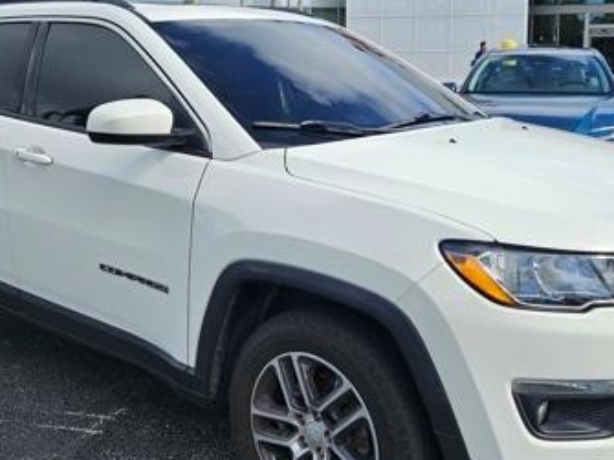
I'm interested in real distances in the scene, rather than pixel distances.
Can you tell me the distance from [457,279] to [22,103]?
7.27 feet

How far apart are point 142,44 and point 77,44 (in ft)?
1.45

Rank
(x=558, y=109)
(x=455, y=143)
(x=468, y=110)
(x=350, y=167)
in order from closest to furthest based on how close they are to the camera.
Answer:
(x=350, y=167)
(x=455, y=143)
(x=468, y=110)
(x=558, y=109)

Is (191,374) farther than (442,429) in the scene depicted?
Yes

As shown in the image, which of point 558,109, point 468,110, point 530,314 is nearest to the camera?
point 530,314

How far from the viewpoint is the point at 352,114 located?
294 centimetres

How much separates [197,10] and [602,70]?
5.61m

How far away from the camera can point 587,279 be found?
6.53 ft

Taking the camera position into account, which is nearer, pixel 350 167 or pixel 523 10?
pixel 350 167

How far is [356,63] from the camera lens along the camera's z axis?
11.1 ft

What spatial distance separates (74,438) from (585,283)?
2233 mm

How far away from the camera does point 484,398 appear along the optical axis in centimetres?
201

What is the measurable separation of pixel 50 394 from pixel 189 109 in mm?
1727

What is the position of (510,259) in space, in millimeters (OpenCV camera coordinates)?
(532, 76, 1985)

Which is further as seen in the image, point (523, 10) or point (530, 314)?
point (523, 10)

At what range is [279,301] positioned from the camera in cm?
254

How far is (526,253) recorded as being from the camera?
1.98 meters

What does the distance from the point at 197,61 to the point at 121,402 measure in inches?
64.1

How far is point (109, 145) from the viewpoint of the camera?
2.84m

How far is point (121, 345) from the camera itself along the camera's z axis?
297 centimetres

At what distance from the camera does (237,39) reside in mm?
3086

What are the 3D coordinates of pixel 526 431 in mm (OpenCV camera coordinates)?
(574, 522, 2017)

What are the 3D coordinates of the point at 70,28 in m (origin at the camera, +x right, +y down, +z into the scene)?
(-0.99, -0.85, 3.22)
